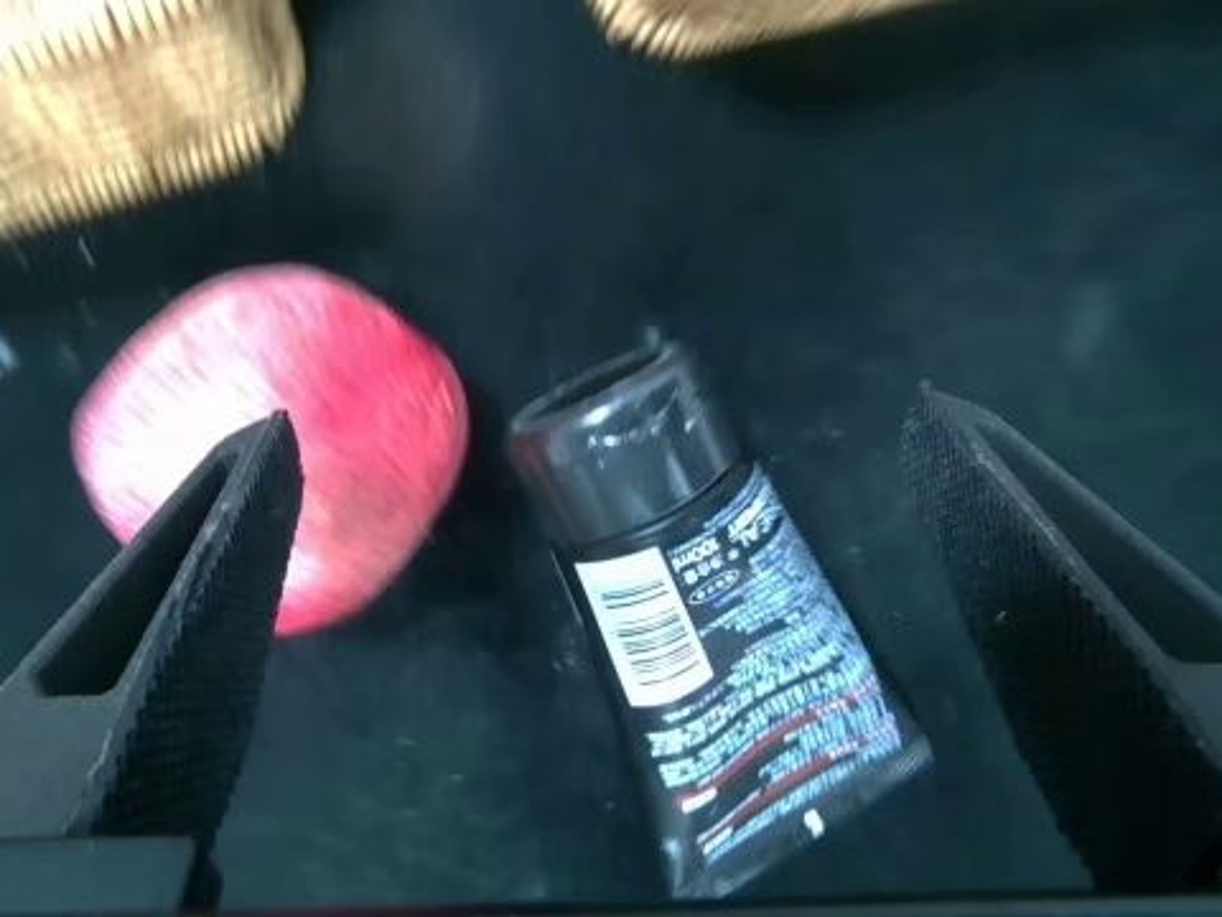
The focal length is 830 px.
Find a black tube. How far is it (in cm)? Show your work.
Location: (716, 648)
Edges: (600, 667), (805, 544)
Size in pixels = sqrt((805 - 600)**2 + (667 - 544)**2) = 239 px
Actual size ~ 5.3 cm
Distance from the camera = focal length * actual size / size in pixels = 830 * 5.3 / 239 = 18.4 cm
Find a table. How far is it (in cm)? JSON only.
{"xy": [1162, 281], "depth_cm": 22.9}
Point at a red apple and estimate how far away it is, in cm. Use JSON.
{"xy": [355, 439], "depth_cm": 14.8}
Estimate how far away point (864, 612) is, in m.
0.214
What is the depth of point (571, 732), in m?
0.203
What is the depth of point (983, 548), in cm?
9.9
